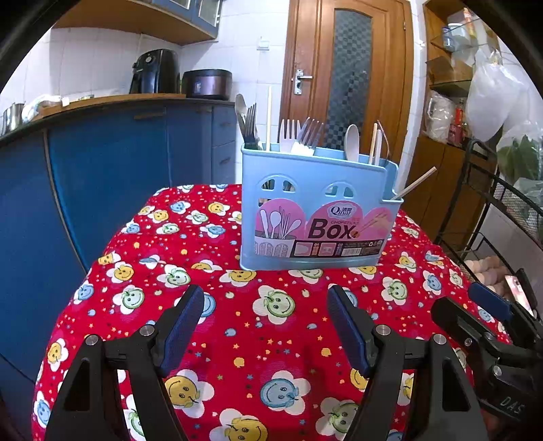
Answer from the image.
How far away does pixel (333,209) sit from the point where this was shot?
A: 73 centimetres
B: 47 centimetres
C: 20 centimetres
D: 30 centimetres

C

Determine whether pixel (169,296) is positioned at a distance of less than 7.6 centimetres from the camera.
A: No
B: Yes

A

Pixel (270,300) vs pixel (373,341): how much deeper into the scene is the first?
A: 12 centimetres
B: 7 centimetres

A

What distance separates pixel (247,74) from the camera?
A: 111 centimetres
B: 56 centimetres
C: 14 centimetres
D: 29 centimetres

A

Answer this for the image: pixel (284,126) closer to the camera than pixel (181,180)?
A: Yes
B: No

A

